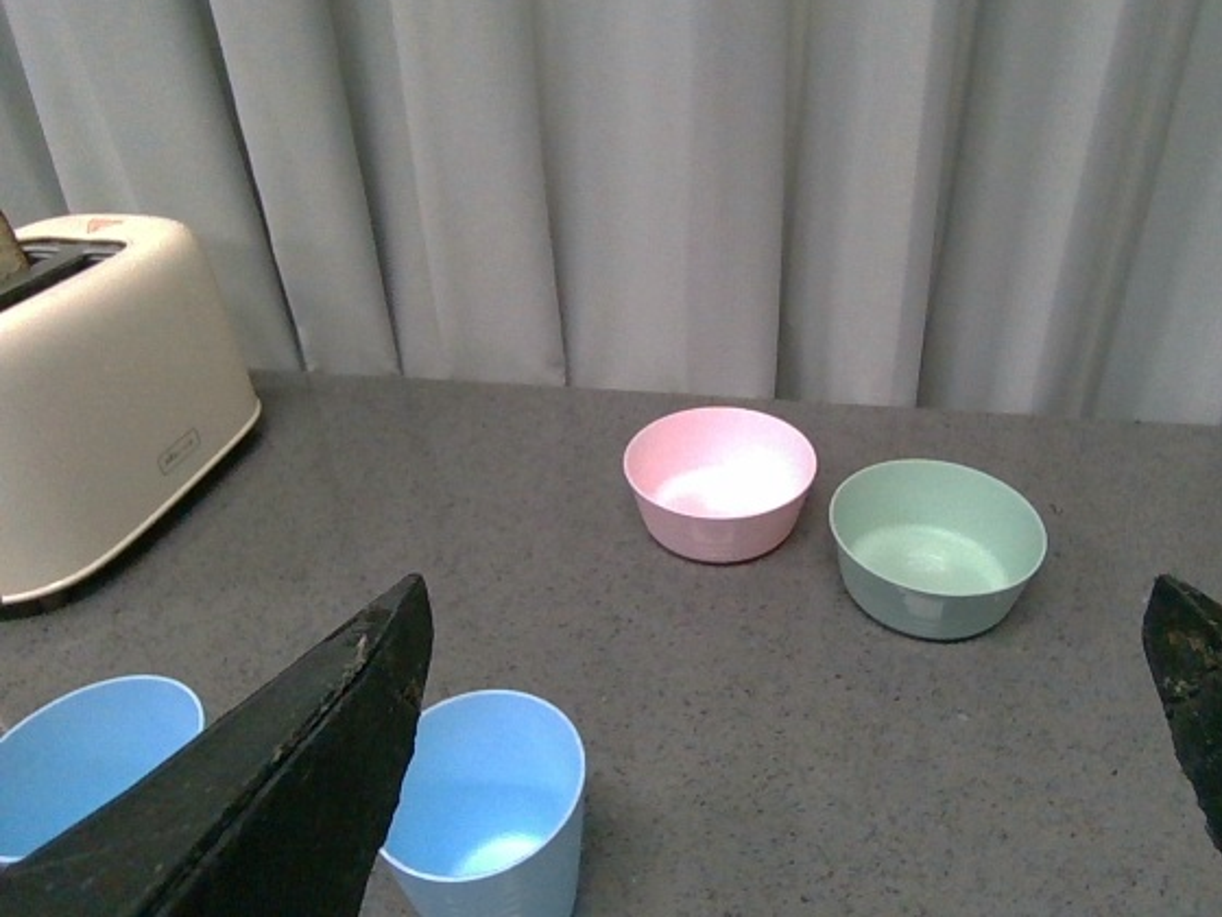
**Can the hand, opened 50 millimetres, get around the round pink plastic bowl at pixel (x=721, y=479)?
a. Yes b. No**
b

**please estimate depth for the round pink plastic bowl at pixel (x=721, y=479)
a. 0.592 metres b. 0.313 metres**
a

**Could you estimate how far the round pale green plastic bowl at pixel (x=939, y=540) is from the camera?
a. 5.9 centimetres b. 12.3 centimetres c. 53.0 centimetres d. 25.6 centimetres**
c

